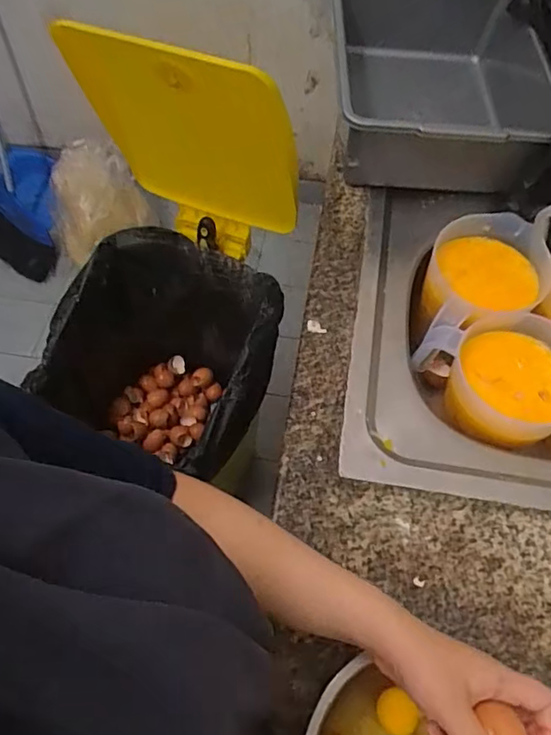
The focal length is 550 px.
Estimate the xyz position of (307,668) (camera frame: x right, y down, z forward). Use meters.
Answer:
(0.028, 0.271, 0.499)

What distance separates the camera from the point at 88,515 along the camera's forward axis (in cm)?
25.3

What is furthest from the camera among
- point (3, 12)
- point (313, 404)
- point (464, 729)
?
point (3, 12)

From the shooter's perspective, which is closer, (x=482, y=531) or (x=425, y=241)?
(x=482, y=531)

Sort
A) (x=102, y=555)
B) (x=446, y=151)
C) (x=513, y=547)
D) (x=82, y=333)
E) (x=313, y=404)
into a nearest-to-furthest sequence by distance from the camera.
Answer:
(x=102, y=555) < (x=513, y=547) < (x=313, y=404) < (x=446, y=151) < (x=82, y=333)

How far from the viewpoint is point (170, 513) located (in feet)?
0.97

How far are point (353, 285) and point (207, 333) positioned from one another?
0.46 metres

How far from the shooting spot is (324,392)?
2.112ft

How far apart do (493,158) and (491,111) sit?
410mm

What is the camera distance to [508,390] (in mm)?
660

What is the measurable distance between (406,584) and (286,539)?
0.18 m

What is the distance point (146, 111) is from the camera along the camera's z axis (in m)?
0.78

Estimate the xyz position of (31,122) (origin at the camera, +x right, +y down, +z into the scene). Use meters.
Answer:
(-0.751, -0.753, 1.708)

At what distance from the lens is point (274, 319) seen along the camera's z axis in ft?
3.02

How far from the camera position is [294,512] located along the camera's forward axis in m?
0.57

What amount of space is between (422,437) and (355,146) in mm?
393

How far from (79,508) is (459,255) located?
25.55 inches

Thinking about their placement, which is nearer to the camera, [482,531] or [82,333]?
[482,531]

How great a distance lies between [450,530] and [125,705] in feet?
1.35

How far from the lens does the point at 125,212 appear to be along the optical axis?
1543 mm

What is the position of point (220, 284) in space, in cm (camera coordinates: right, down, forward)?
(-9.9, -15.0, 100.0)

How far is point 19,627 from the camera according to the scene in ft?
0.69

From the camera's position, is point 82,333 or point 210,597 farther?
point 82,333
